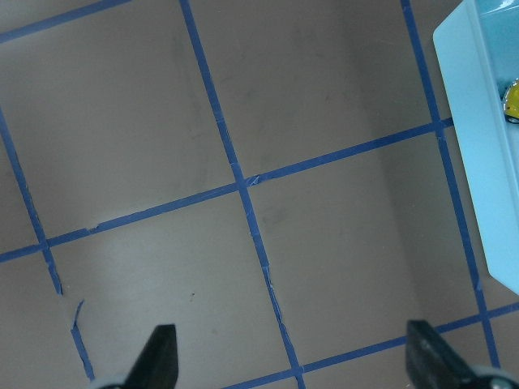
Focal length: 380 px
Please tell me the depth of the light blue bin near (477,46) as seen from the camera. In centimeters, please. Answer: Around 34.2 centimeters
